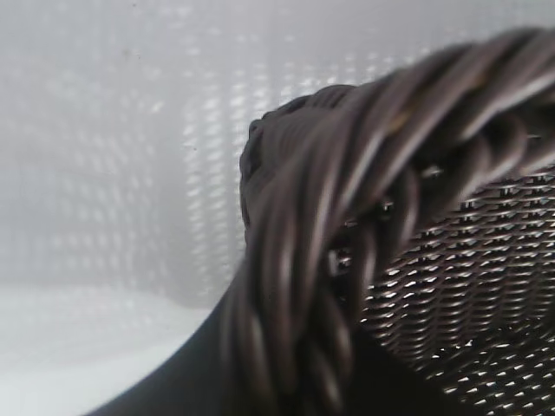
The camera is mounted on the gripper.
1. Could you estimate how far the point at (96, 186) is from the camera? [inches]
6.7 inches
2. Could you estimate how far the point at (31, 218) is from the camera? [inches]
6.5 inches
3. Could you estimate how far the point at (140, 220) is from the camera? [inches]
7.2 inches
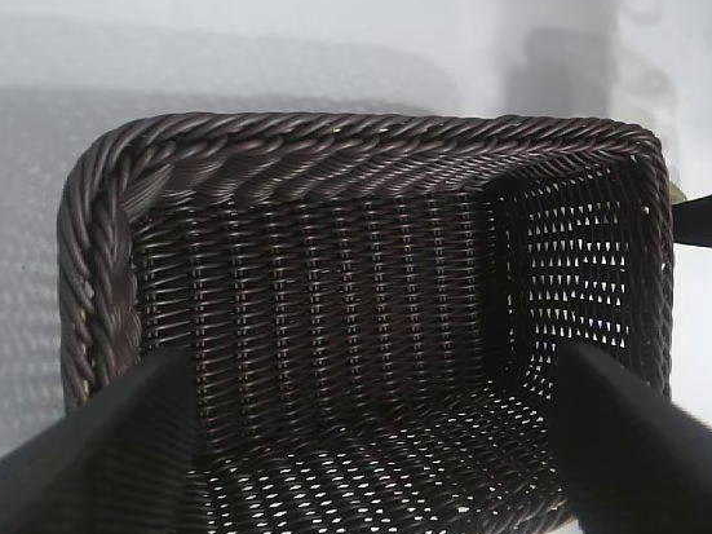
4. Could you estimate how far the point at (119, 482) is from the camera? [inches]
2.9 inches
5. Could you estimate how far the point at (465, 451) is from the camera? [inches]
13.0 inches
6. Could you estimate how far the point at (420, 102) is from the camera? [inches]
14.6 inches
